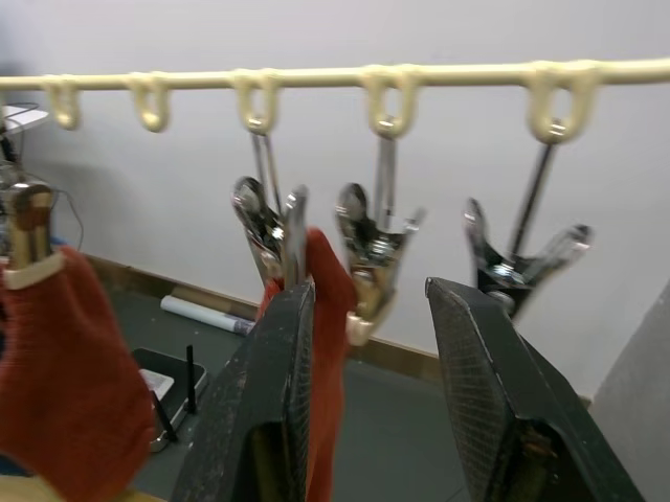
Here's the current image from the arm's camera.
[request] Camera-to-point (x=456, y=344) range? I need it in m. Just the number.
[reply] 0.084
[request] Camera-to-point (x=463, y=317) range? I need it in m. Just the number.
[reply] 0.080
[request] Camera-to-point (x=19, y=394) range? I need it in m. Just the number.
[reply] 0.201
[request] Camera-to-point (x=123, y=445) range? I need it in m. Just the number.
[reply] 0.266
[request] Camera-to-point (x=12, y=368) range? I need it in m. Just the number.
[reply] 0.195
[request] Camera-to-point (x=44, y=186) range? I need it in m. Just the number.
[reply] 0.182
